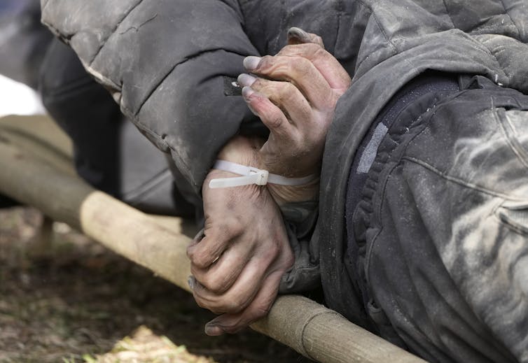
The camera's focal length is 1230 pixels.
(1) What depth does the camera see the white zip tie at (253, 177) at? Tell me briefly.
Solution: The white zip tie at (253, 177) sits 111.2cm from the camera.
